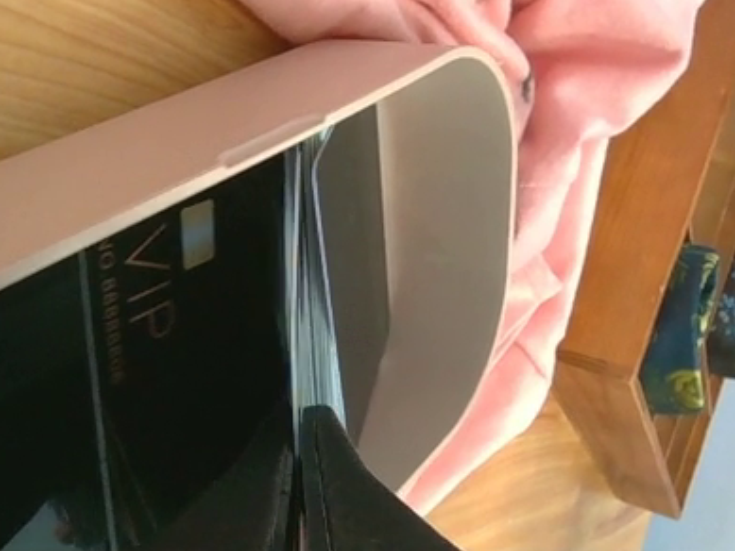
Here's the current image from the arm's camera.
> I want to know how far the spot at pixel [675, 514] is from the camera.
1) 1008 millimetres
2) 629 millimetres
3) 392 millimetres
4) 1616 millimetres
2
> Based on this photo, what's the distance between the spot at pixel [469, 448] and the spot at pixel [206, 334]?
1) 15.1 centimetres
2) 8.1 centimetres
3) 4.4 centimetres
1
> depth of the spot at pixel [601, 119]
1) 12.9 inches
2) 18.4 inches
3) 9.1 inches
3
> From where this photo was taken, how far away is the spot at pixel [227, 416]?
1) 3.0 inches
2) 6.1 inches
2
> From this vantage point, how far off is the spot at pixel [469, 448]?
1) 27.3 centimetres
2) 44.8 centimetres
1
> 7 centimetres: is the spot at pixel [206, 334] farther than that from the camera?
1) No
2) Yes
2
